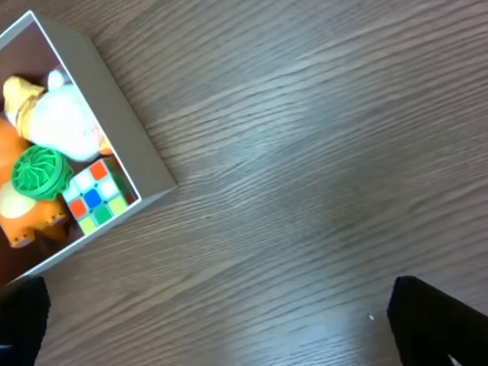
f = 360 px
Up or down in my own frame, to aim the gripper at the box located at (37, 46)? The gripper should go up.
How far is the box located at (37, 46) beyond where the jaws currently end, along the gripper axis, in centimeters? 29.2 cm more.
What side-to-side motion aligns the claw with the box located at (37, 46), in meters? Something like 0.173 m left.
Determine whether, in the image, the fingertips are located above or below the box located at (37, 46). The fingertips appear below the box located at (37, 46) in the image.
